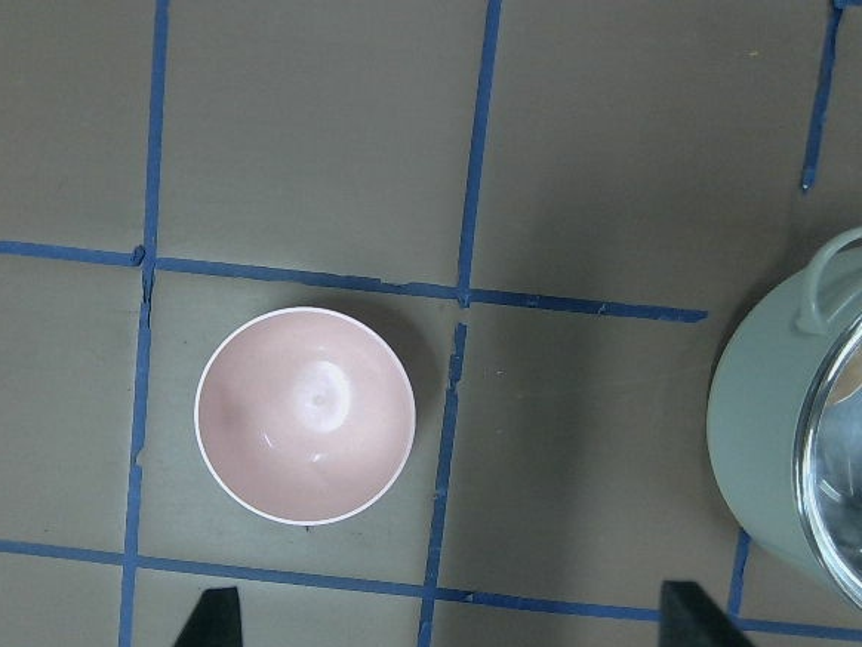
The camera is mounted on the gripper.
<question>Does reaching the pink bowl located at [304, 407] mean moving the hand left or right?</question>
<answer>To reach the pink bowl located at [304, 407], the hand has to go left.</answer>
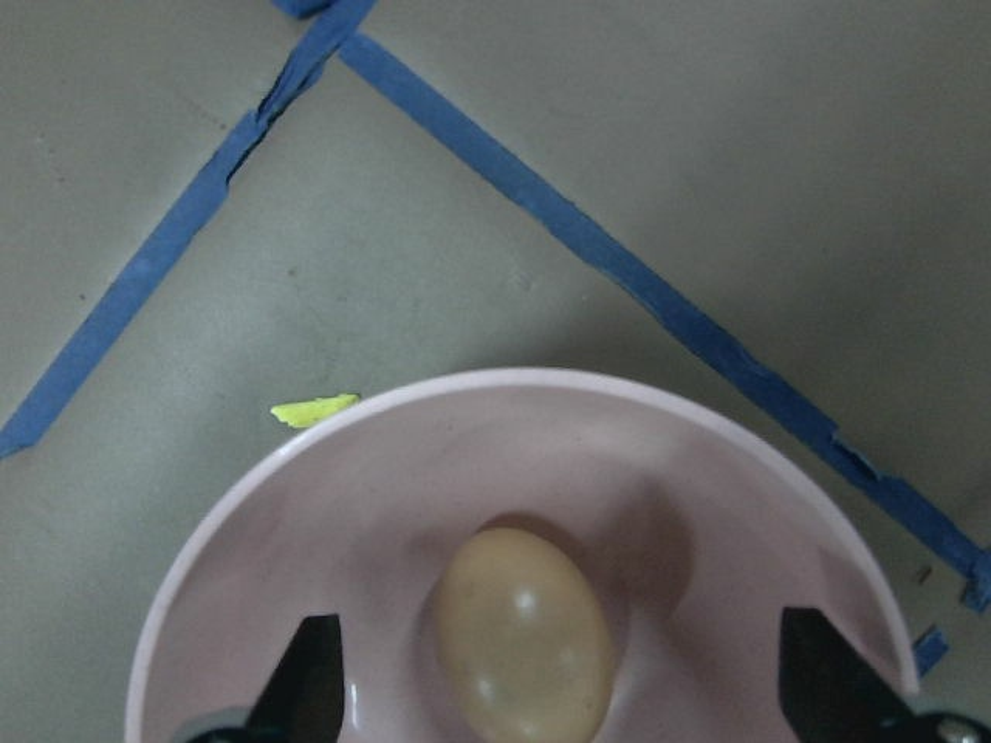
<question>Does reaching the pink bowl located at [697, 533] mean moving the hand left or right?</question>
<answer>To reach the pink bowl located at [697, 533], the hand has to go right.</answer>
